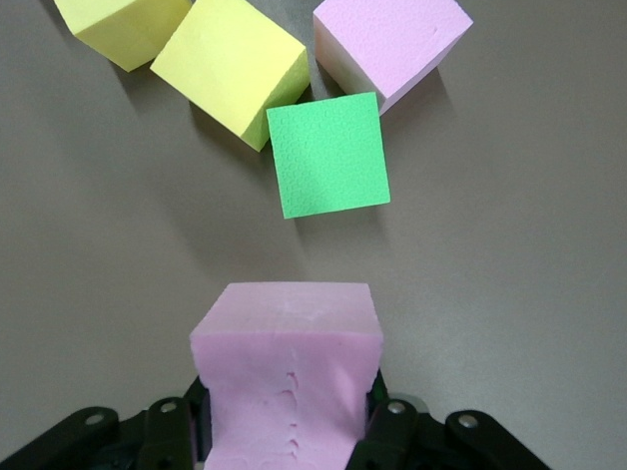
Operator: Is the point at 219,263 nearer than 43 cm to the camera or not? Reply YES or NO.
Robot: YES.
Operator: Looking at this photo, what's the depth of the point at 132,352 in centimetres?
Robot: ~28.8 cm.
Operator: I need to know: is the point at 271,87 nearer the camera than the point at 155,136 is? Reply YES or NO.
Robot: YES.
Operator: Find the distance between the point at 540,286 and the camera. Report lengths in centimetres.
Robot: ~27.7 cm.
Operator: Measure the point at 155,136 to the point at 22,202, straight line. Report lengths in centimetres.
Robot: ~10.8 cm.
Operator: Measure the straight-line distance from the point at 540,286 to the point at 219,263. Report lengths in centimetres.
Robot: ~23.4 cm.
